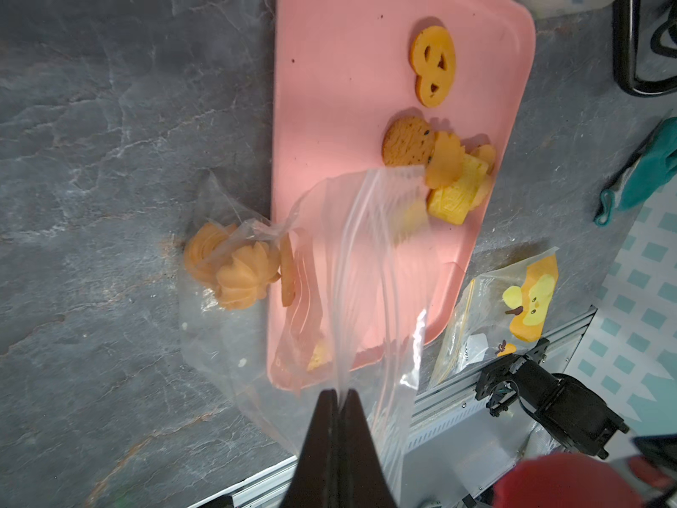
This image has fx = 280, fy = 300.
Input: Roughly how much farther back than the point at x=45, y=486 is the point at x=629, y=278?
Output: 42.1 cm
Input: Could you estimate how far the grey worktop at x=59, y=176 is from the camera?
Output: 13.6 cm
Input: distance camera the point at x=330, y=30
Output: 16.4 cm
